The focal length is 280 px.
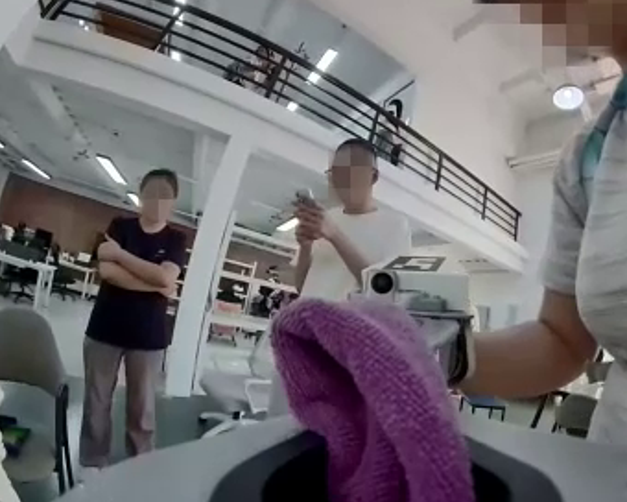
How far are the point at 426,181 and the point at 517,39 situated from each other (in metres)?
3.089

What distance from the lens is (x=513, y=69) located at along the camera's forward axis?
3.724 metres

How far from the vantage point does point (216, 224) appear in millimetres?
2418

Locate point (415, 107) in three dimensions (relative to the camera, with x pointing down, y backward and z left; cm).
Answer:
(-210.3, -362.4, -139.7)

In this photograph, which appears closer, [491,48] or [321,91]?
[321,91]

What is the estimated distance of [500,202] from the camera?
4354 millimetres

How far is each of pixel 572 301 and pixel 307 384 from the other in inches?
14.00

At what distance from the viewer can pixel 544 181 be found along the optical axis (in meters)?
4.127

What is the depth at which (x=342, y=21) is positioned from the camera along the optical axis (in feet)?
10.263

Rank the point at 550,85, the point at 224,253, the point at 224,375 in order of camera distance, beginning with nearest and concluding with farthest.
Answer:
the point at 224,375
the point at 224,253
the point at 550,85

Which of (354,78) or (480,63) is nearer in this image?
(354,78)

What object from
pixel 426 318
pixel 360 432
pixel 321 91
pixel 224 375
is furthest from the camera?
pixel 321 91

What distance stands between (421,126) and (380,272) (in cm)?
419.8

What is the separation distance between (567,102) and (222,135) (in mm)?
4740

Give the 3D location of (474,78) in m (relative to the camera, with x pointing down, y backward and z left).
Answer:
(-3.157, -4.001, -2.702)

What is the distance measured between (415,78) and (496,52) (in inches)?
73.18

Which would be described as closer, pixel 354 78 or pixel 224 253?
pixel 224 253

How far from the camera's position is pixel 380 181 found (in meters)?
3.124

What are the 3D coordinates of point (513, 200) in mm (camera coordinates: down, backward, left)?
(-1077, -4577, -3887)

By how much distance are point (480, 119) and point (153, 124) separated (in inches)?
192.93

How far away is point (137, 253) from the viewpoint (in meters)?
1.176

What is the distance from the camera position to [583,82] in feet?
9.041

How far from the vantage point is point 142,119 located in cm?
280.5
